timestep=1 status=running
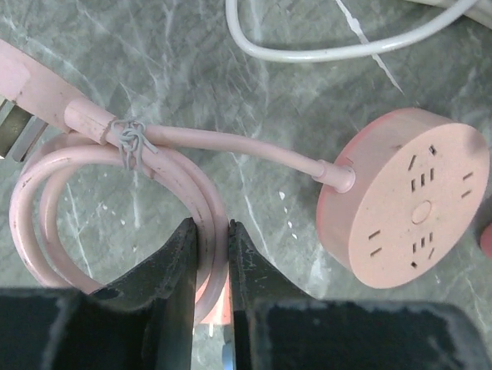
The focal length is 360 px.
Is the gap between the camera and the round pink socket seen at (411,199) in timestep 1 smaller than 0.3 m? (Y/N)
Y.
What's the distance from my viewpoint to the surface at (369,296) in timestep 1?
0.261 m.
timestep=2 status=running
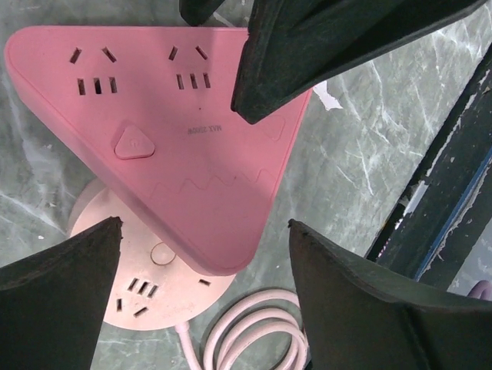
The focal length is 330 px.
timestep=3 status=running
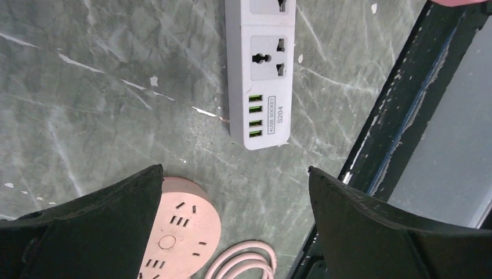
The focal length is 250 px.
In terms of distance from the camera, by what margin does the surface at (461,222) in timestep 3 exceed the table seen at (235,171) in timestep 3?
0.304 m.
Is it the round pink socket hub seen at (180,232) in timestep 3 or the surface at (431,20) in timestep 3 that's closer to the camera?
The round pink socket hub seen at (180,232) in timestep 3.
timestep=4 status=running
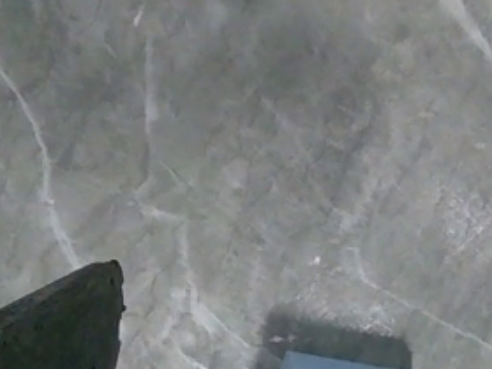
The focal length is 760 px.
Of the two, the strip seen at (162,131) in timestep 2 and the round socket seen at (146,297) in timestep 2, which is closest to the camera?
The strip.
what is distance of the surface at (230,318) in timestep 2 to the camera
0.247 m.
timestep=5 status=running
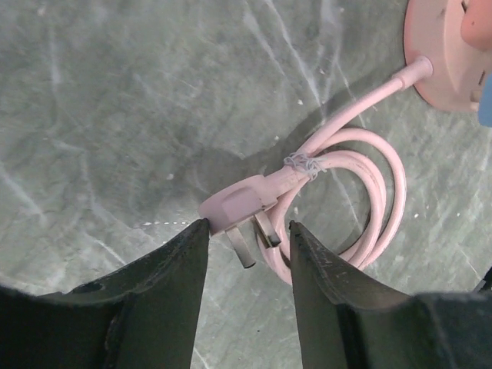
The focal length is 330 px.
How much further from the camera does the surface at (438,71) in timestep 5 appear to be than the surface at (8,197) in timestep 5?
0.030 m.
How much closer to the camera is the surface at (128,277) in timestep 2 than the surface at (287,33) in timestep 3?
0.029 m.
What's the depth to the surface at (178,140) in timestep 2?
0.140 m.
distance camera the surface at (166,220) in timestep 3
0.212 m.
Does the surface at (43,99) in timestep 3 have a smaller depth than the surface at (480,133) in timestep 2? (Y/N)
Y.
